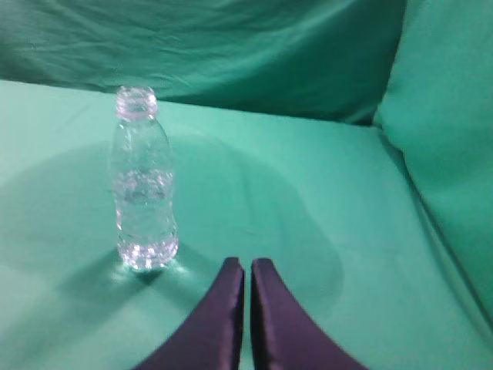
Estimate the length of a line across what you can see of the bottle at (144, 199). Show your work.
Real size ~ 17.5 cm
Edges: (132, 87), (152, 269)
Size in pixels = sqrt((152 - 132)**2 + (269 - 87)**2) = 183 px
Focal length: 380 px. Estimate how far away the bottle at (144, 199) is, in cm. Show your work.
Depth = focal length * real size / size in pixels = 380 * 17.5 / 183 = 36.3 cm
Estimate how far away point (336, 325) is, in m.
0.338
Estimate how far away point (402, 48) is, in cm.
63.4
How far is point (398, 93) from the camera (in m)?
0.627
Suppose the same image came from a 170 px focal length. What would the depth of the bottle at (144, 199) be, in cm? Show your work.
Depth = focal length * real size / size in pixels = 170 * 17.5 / 183 = 16.3 cm
